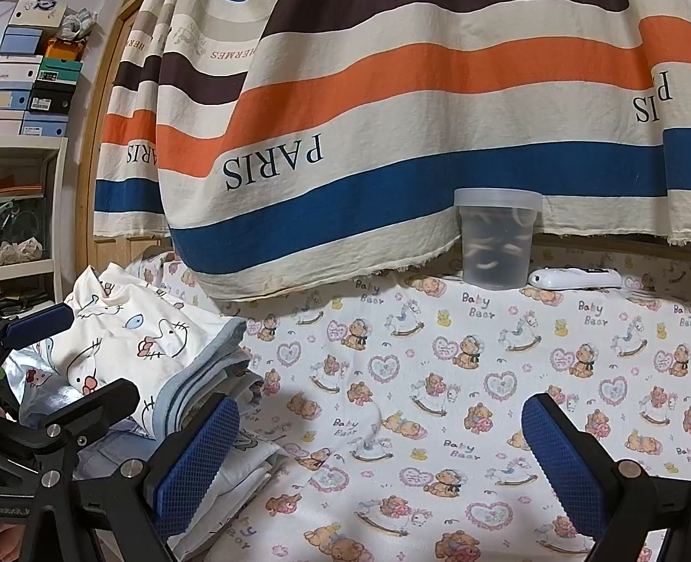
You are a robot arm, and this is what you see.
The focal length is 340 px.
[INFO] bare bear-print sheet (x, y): <493, 422>
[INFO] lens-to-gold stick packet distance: no gold stick packet in this image
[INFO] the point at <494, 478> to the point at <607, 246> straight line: 356 millimetres
